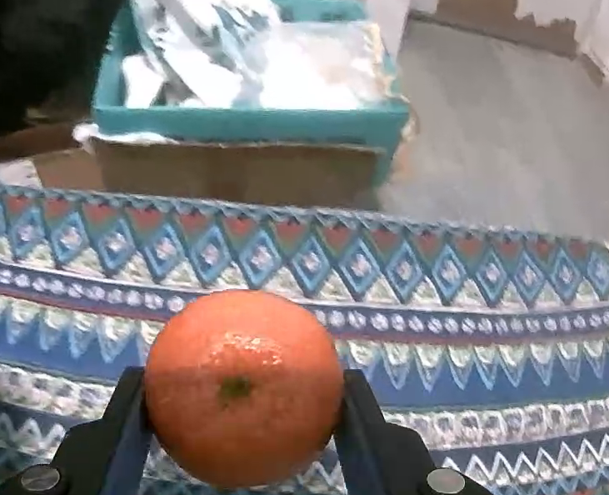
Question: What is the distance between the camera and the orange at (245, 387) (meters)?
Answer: Approximately 0.089 meters

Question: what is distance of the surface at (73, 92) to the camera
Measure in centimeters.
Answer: Approximately 81.4 centimeters

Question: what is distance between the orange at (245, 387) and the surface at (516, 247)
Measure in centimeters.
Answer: Approximately 36.7 centimeters

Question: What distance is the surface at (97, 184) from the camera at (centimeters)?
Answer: Approximately 74.9 centimeters

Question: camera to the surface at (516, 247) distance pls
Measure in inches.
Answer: Approximately 15.9 inches

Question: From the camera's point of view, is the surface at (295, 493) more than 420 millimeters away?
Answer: No

